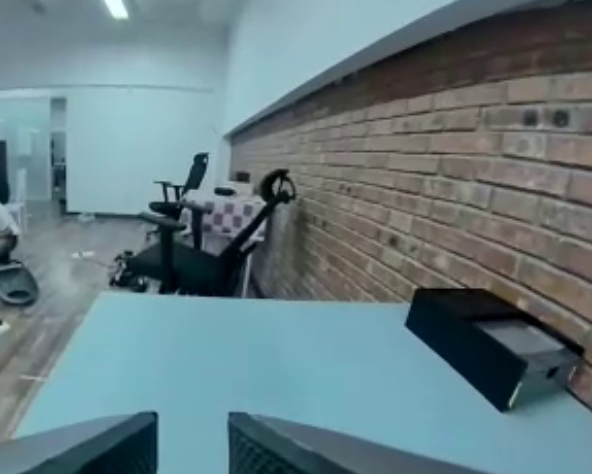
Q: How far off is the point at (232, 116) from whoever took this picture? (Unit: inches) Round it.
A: 144 in
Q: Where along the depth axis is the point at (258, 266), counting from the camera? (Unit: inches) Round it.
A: 102 in
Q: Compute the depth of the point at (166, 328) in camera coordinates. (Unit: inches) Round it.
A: 18 in
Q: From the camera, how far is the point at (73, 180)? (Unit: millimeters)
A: 3980 mm
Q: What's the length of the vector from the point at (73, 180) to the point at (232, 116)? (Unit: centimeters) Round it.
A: 275 cm
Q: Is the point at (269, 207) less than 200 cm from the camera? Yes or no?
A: Yes
